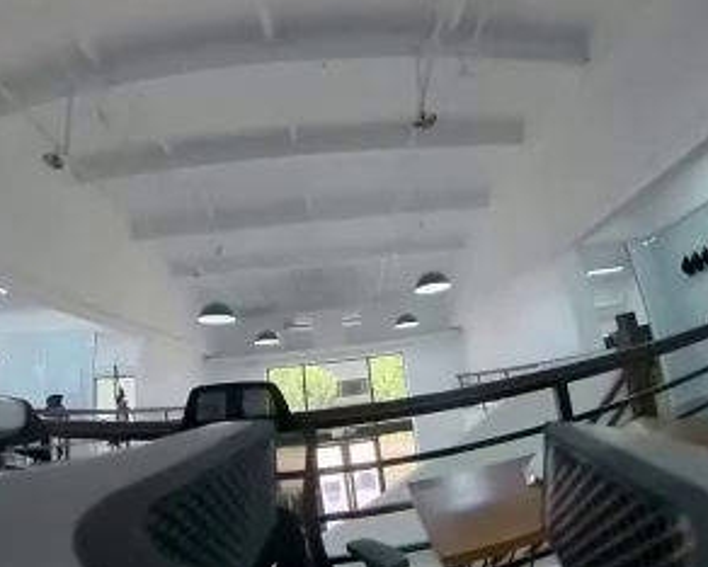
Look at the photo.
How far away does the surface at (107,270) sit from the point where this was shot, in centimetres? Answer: Roughly 512.0 cm.
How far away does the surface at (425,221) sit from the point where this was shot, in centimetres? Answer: Roughly 601.9 cm.
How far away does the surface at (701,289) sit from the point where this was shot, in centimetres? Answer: Roughly 346.3 cm.
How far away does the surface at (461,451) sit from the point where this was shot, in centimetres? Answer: Roughly 141.1 cm.
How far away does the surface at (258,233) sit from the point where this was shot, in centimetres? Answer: Roughly 582.4 cm.
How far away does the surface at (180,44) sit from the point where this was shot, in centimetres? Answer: Roughly 253.2 cm.
